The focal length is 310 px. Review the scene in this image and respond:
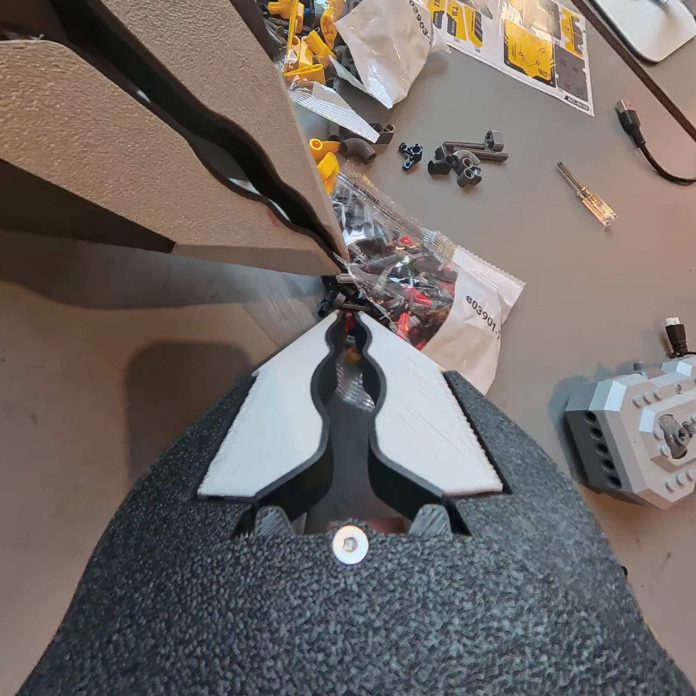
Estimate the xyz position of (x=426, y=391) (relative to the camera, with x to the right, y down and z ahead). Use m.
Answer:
(0.023, 0.013, 0.089)

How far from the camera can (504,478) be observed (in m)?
0.066

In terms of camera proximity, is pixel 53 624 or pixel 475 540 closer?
pixel 475 540

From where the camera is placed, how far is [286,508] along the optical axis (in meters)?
0.068

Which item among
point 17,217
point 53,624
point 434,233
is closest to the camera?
point 17,217

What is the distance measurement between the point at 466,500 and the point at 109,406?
0.132 meters

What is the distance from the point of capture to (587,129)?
255 millimetres

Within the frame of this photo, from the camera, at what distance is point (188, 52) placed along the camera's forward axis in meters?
0.071

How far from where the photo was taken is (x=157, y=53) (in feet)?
0.222

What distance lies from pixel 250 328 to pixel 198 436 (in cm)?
7.5

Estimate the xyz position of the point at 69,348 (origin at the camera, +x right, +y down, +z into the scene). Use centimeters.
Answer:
(-10.9, 0.0, 12.4)

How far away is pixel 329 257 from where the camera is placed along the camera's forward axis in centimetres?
11.6

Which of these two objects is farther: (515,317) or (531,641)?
(515,317)

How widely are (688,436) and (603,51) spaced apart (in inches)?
14.38

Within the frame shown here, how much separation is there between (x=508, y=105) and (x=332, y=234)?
228 mm

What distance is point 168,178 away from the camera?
7.5cm

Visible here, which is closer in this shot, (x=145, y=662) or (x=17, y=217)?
(x=145, y=662)

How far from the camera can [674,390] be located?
16.2 cm

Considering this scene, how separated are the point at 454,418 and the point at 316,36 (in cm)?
22.2

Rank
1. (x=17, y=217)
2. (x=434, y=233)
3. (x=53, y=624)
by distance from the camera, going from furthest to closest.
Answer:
(x=434, y=233)
(x=53, y=624)
(x=17, y=217)

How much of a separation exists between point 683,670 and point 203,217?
0.310 m

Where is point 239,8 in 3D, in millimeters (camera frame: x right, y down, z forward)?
(-26, -82, 75)

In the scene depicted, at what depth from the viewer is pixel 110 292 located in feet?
0.435
